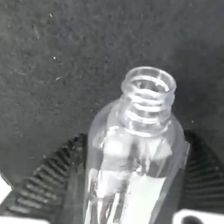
which is nearer, the surface at [220, 102] or the surface at [16, 135] the surface at [220, 102]
The uncapped bottle at [131, 167]: less than 53 millimetres from camera? Write 1 for yes and 0 for no. 0
Which is the far one, the surface at [99, 104] or the surface at [150, 49]? the surface at [99, 104]
What's the camera's distance to the surface at [49, 146]? A rough figure will do. Say it as you would aloud. one hundred ninety-three millimetres
how far the uncapped bottle at [131, 167] from the surface at [158, 129]
A rough figure will do. Say it as you would aloud. twenty-two millimetres
need distance the surface at [49, 146] to the surface at [16, 135]
A rough figure will do. Say it as you would aloud. twenty-eight millimetres
From the camera, how far is the surface at [134, 12]? A rough figure will do. Say it as you would aloud. one hundred fourteen millimetres
